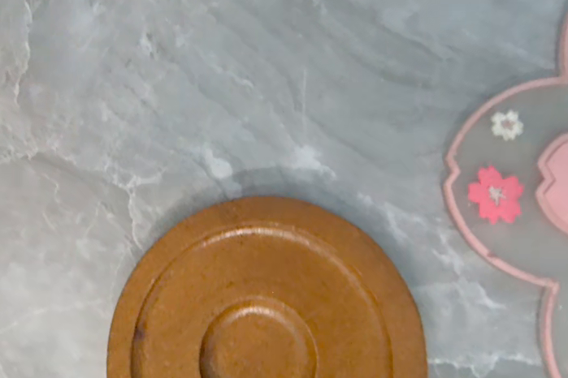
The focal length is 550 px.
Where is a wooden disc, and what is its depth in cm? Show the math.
Location: (267, 350)
Edges: (108, 368), (426, 368)
Size in pixels = 426 - 108 = 318 px
True size ≈ 10.9 cm
Distance from the camera = focal length * true size / size in pixels = 550 * 10.9 / 318 = 18.9 cm
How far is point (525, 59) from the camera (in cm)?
19.1
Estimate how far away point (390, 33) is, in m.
0.202
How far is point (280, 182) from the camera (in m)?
0.204
